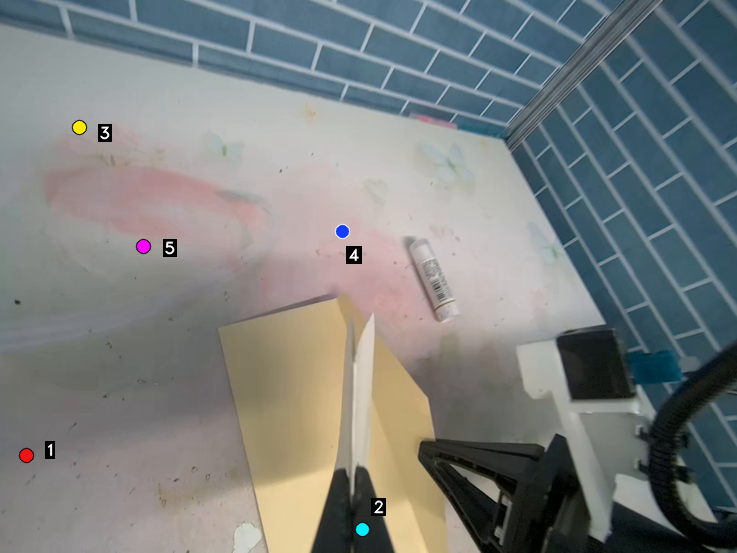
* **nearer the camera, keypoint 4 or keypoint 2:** Keypoint 2
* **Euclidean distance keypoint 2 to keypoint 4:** 0.324 metres
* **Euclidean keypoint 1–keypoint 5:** 0.154 metres
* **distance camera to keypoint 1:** 0.167 metres
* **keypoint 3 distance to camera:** 0.280 metres
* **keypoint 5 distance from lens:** 0.256 metres
